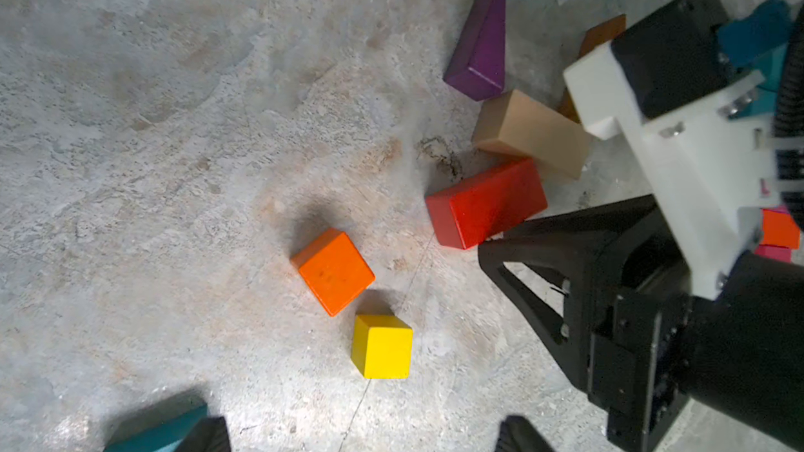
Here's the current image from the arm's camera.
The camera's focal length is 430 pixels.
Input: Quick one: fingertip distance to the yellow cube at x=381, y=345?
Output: 13.1cm
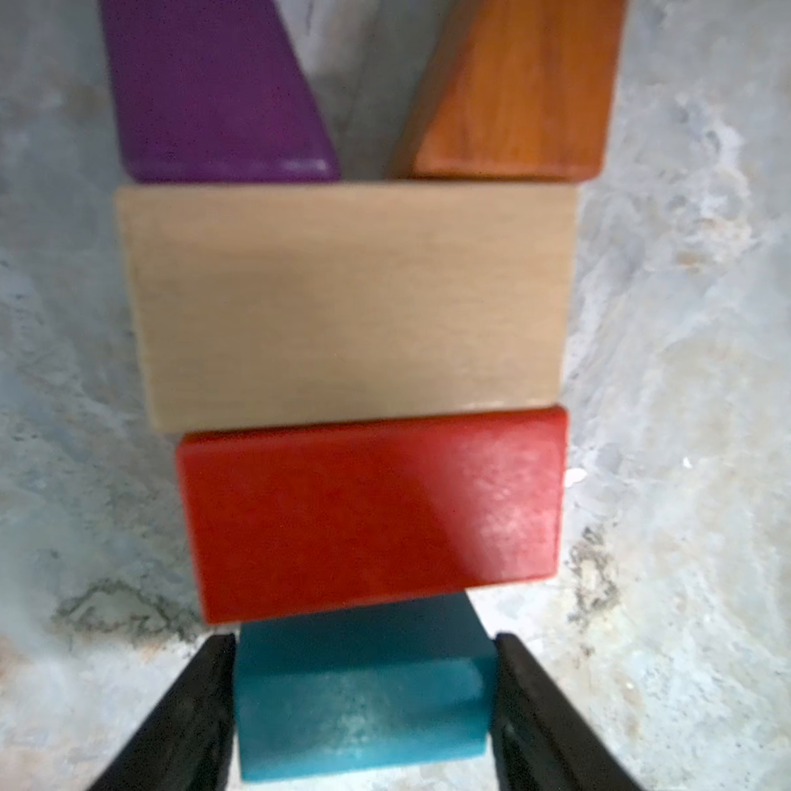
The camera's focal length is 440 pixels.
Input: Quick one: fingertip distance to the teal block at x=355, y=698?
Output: 1.9cm
